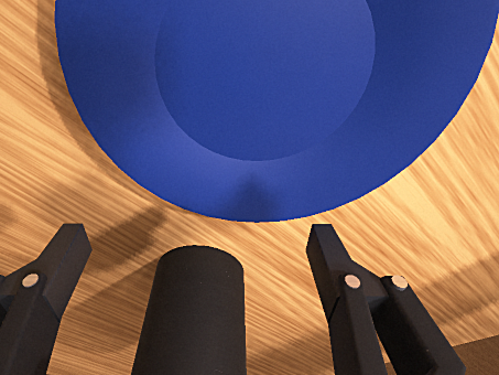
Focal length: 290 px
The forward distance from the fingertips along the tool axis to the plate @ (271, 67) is 76 mm.
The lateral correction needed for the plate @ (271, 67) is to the right.
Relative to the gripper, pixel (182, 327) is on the left.
